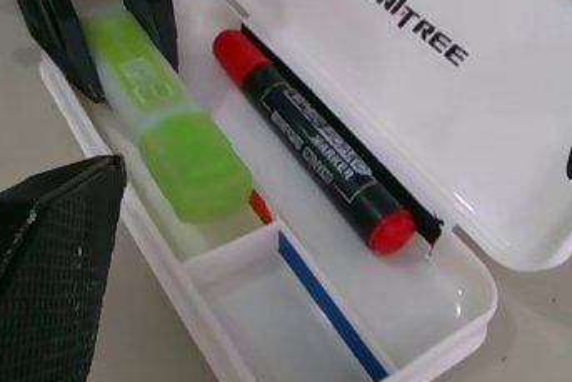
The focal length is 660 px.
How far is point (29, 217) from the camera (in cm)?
7.1
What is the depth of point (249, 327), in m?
0.20
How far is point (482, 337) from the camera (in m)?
0.20
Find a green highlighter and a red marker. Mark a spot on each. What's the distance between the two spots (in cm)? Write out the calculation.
Green highlighter: at (194, 164), depth: about 21.8 cm
Red marker: at (327, 155), depth: about 23.0 cm
Offset in the image plane: about 4.4 cm
Depth offset = 23.0 - 21.8 = 1.2 cm
Straight-line distance = sqrt(offset in the image plane^2 + depth offset^2) = sqrt(4.4^2 + 1.2^2) = 4.6 cm
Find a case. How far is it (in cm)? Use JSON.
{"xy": [471, 52], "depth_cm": 20.6}
